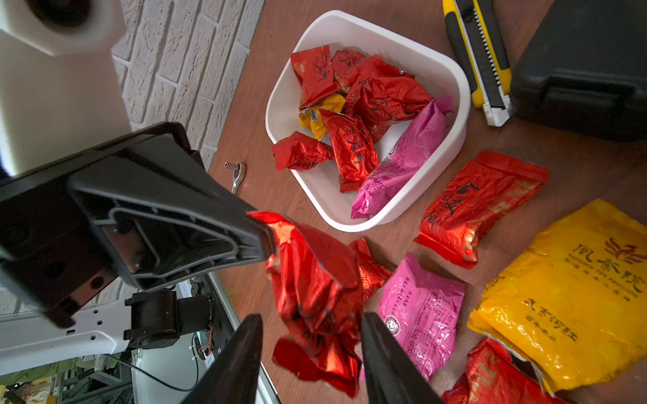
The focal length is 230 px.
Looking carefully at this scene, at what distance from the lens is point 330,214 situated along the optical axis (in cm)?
22.7

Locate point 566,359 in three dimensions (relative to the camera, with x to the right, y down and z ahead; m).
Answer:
(0.148, 0.087, 0.132)

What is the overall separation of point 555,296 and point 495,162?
97mm

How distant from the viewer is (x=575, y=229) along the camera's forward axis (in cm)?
14.2

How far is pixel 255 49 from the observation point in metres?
0.51

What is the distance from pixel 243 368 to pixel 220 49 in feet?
2.19

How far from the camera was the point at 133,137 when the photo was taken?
0.12 m

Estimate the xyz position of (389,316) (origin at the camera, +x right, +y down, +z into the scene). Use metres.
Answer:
(0.068, 0.099, 0.204)

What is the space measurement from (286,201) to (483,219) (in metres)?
0.27

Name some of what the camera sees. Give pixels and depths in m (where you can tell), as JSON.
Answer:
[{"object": "crumpled red tea bag", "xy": [315, 280]}, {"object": "white storage box", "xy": [462, 88], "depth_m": 0.162}, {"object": "yellow utility knife", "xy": [479, 59], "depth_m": 0.202}]

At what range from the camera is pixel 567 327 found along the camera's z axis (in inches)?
5.26

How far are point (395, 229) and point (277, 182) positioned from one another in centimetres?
22.2

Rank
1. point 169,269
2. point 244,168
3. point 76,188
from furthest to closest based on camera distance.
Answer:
1. point 244,168
2. point 169,269
3. point 76,188

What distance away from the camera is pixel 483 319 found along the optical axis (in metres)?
0.16

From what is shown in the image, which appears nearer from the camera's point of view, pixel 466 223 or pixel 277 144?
pixel 466 223

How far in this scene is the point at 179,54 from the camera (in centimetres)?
51.8

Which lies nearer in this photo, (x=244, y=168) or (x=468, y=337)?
(x=468, y=337)

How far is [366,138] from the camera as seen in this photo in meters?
0.26
